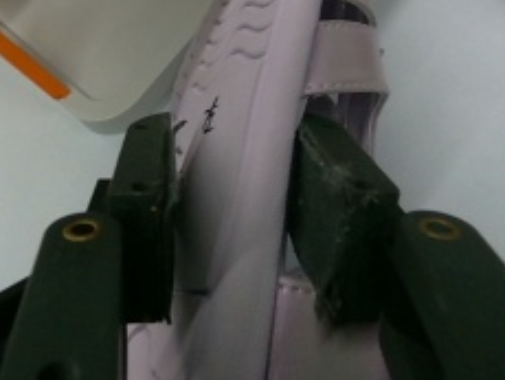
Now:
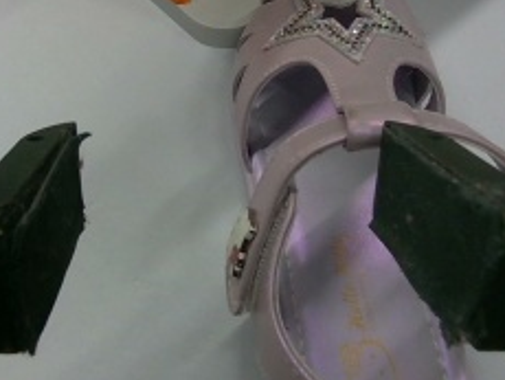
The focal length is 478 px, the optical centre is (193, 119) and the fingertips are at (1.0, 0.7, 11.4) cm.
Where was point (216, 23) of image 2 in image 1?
[103, 113]
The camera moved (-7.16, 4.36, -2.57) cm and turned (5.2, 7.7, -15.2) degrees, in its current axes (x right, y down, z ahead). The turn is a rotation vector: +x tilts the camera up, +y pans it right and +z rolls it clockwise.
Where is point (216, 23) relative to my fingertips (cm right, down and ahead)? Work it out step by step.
Same point in image 1: (103, 113)
Lens distortion: small
Without the rotation = (103, 113) rotated by (-5.2, -7.7, 15.2) degrees = (34, 124)
Disparity in x = 34 − 216 = -182 px
Pixels from centre = 34 − 193 = -159 px
Depth = (focal length × move right − pixels from centre × move ahead) ÷ disparity = (478 × (-7.16) − (-159) × (-2.57)) ÷ (-182) = (-3422.48 − 408.63) ÷ (-182) = -3831.11 ÷ (-182) = 21.1 cm
Right of the camera = (x − centre x) × depth ÷ focal length = (216 − 193) × 21.1 ÷ 478 = 1.0 cm
Down from the camera = (y − centre y) × depth ÷ focal length = (23 − 119) × 21.1 ÷ 478 = -4.2 cm
Offset = (right, down, depth) − fingertips = (1.0, -4.2, 21.1) − (1.0, 0.7, 11.4) = (0.0, -4.9, 9.7) cm
Between the fingers? no
